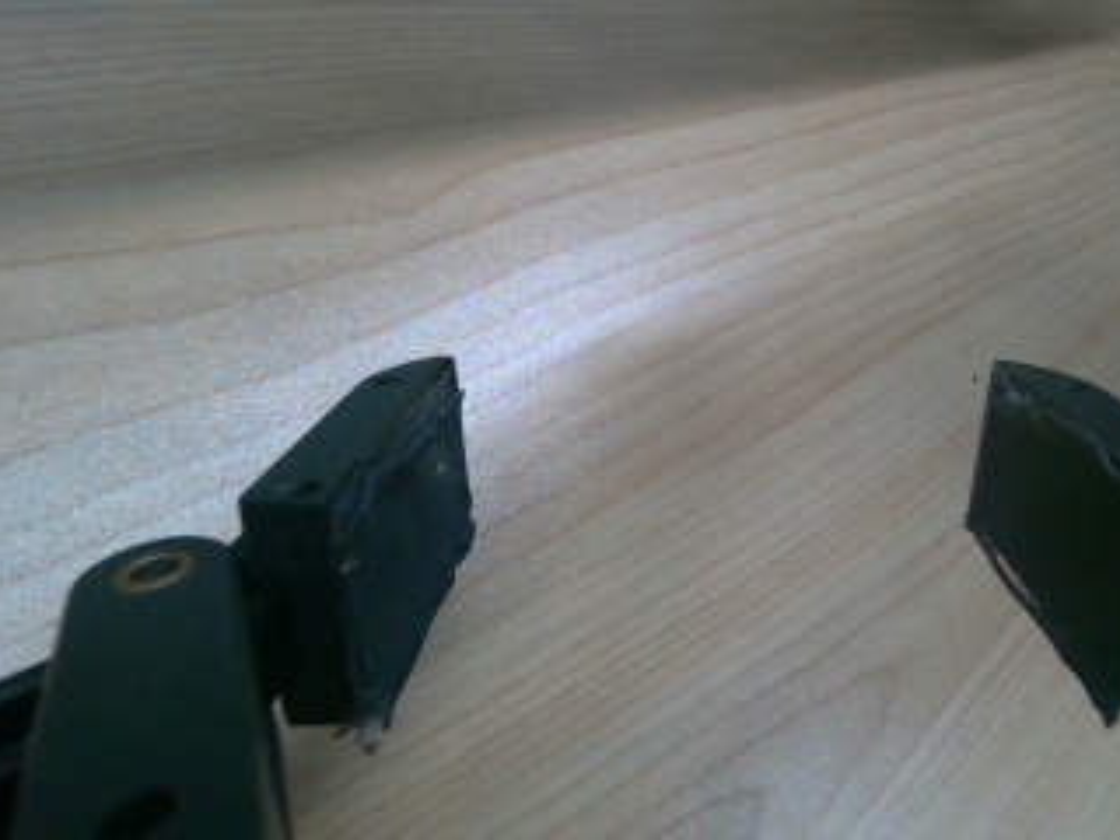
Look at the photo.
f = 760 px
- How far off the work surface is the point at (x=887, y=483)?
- 0.0 cm
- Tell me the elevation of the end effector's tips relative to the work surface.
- 3.3 cm
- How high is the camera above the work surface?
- 12.2 cm
